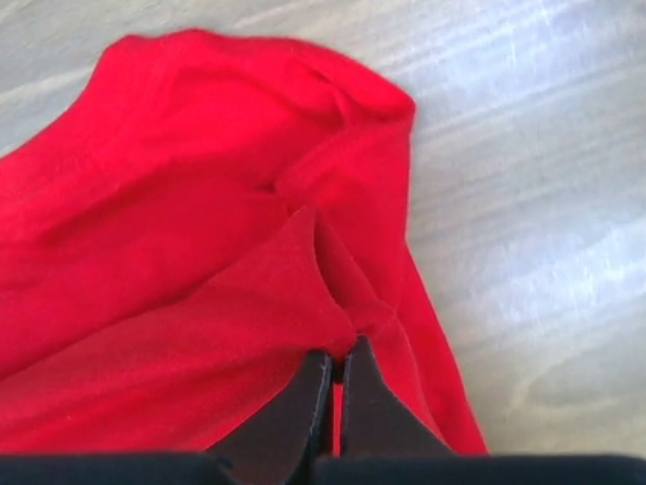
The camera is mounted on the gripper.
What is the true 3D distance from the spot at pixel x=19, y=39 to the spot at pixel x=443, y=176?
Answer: about 7.0 inches
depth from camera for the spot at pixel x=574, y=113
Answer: about 9.3 inches
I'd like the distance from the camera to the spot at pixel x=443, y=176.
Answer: about 9.7 inches
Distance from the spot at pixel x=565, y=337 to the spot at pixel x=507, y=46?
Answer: about 4.9 inches
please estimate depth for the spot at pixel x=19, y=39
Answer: about 9.8 inches
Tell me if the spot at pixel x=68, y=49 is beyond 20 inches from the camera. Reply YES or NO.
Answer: NO
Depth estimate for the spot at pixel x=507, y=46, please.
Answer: about 9.2 inches
